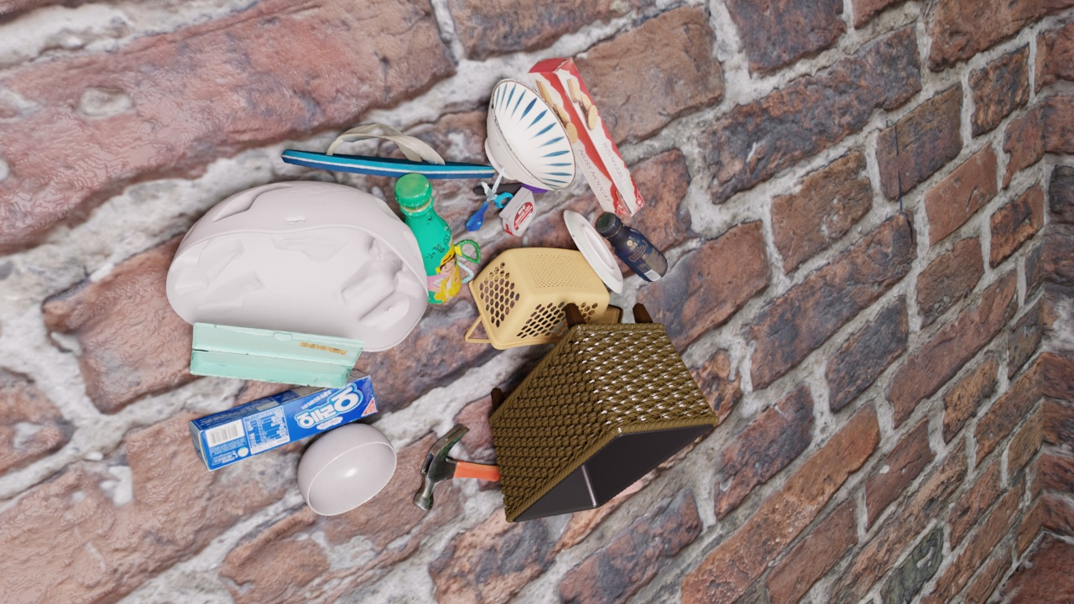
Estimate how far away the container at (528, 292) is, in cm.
116.8
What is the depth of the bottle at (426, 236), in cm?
100.8
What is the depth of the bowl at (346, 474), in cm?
103.7
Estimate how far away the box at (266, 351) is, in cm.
91.2
